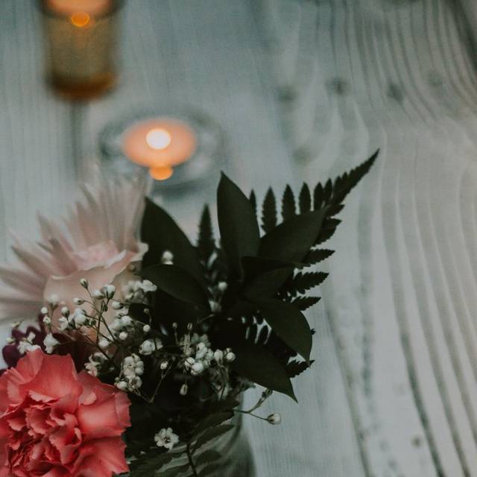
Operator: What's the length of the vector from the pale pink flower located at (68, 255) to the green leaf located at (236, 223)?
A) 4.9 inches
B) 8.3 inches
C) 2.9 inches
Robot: C)
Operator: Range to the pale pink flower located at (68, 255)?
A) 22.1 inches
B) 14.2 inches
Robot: A)
